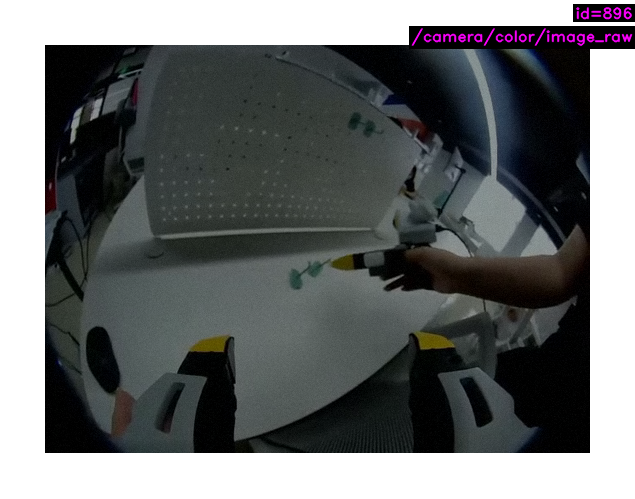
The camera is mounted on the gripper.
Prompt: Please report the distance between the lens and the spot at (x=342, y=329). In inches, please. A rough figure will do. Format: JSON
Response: {"estimate_in": 12}

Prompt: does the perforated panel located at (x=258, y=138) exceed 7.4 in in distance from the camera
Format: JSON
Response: {"estimate": true}

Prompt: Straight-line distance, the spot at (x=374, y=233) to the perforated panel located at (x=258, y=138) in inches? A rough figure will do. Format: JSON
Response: {"estimate_in": 21}

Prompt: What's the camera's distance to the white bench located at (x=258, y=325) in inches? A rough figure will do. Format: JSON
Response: {"estimate_in": 10}

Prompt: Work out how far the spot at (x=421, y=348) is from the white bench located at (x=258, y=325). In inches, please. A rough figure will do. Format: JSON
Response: {"estimate_in": 9}

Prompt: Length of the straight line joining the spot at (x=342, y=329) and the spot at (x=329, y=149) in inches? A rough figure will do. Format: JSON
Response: {"estimate_in": 14}

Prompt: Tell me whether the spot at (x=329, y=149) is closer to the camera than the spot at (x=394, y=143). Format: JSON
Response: {"estimate": true}

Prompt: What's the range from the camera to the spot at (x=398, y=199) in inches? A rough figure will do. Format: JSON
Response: {"estimate_in": 57}

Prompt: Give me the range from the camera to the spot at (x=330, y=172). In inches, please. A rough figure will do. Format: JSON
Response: {"estimate_in": 16}

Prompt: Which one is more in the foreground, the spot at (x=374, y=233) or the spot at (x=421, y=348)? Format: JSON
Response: {"estimate": "spot at (x=421, y=348)"}

